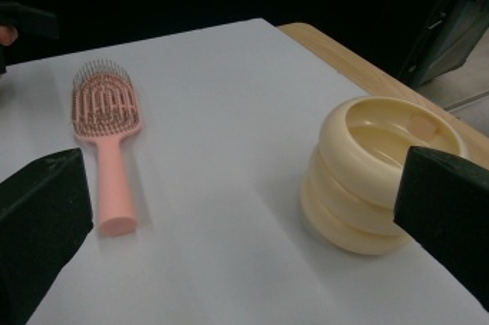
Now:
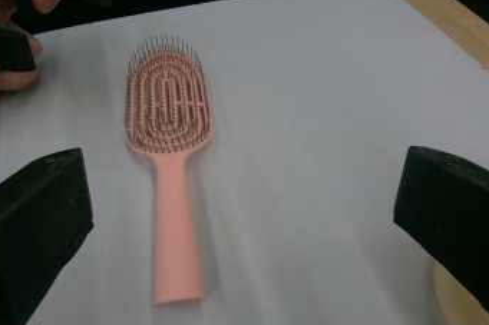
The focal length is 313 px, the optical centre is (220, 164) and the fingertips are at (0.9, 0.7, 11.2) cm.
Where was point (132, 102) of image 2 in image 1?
[77, 107]
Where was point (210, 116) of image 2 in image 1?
[139, 114]
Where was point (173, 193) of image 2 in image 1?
[111, 159]
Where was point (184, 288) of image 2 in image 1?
[120, 212]
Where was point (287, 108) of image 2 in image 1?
[198, 105]
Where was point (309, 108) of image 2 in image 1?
[214, 104]
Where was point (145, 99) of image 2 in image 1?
[87, 105]
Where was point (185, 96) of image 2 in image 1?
[119, 102]
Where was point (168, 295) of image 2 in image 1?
[108, 217]
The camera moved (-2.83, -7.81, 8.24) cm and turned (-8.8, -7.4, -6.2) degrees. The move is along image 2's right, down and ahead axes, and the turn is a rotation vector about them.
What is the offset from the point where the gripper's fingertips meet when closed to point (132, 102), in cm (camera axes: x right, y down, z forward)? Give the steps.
Same point in image 1: (77, 107)
Lens distortion: small
With the camera's turn undone = (77, 107) rotated by (8.8, 7.4, 6.2) degrees = (128, 46)
Parallax in y = 46 − 102 = -56 px
Pixels from centre = 46 − 164 = -118 px
Depth = (focal length × move down − pixels from centre × move ahead) ÷ parallax = (313 × (-7.81) − (-118) × 8.24) ÷ (-56) = (-2444.53 − (-972.32)) ÷ (-56) = -1472.21 ÷ (-56) = 26.3 cm
Right of the camera = (x − centre x) × depth ÷ focal length = (132 − 220) × 26.3 ÷ 313 = -7.4 cm
Down from the camera = (y − centre y) × depth ÷ focal length = (102 − 164) × 26.3 ÷ 313 = -5.2 cm
From the fingertips = (right, down, depth) − fingertips = (-7.4, -5.2, 26.3) − (0.9, 0.7, 11.2) = (-8.3, -5.9, 15.1) cm
Between the fingers? no
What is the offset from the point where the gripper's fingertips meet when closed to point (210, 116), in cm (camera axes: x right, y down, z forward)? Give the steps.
Same point in image 1: (139, 114)
Lens distortion: small
With the camera's turn undone = (139, 114) rotated by (8.8, 7.4, 6.2) degrees = (187, 58)
Parallax in y = 58 − 116 = -58 px
Pixels from centre = 58 − 164 = -106 px
Depth = (focal length × move down − pixels from centre × move ahead) ÷ parallax = (313 × (-7.81) − (-106) × 8.24) ÷ (-58) = (-2444.53 − (-873.44)) ÷ (-58) = -1571.09 ÷ (-58) = 27.1 cm
Right of the camera = (x − centre x) × depth ÷ focal length = (210 − 220) × 27.1 ÷ 313 = -0.9 cm
Down from the camera = (y − centre y) × depth ÷ focal length = (116 − 164) × 27.1 ÷ 313 = -4.2 cm
From the fingertips = (right, down, depth) − fingertips = (-0.9, -4.2, 27.1) − (0.9, 0.7, 11.2) = (-1.8, -4.9, 15.9) cm
Between the fingers? no
